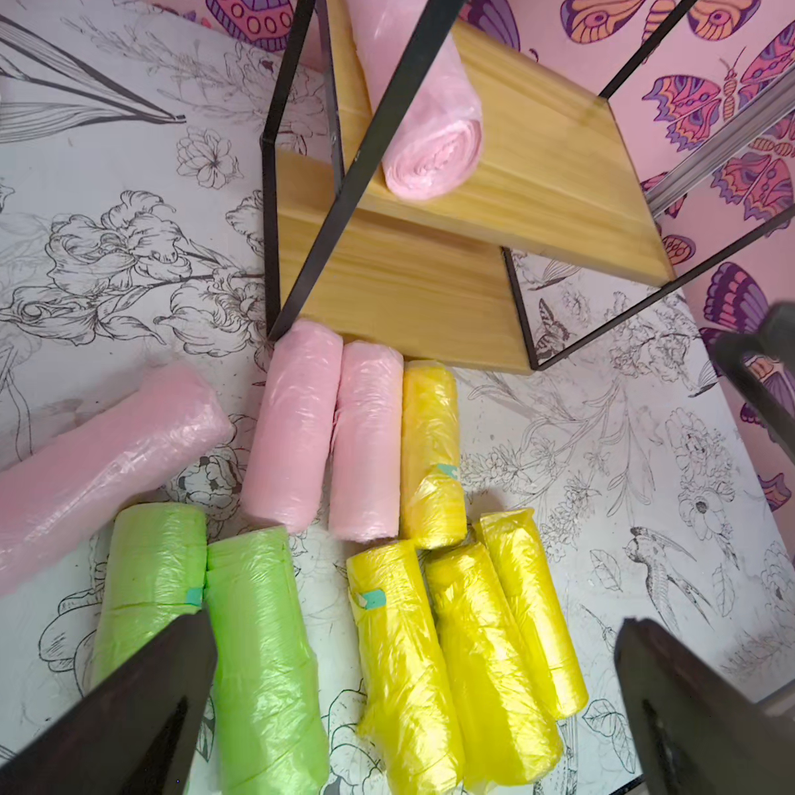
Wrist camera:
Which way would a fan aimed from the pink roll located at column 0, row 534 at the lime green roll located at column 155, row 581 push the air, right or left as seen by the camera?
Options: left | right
right
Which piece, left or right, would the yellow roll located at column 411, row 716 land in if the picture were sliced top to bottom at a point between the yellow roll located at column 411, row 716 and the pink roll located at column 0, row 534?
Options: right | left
right
